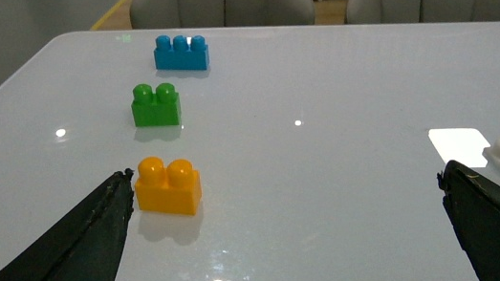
At which pixel can you see a yellow block, and how far away, in m?
(168, 185), 0.394m
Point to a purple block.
I don't see the purple block anywhere in the frame.
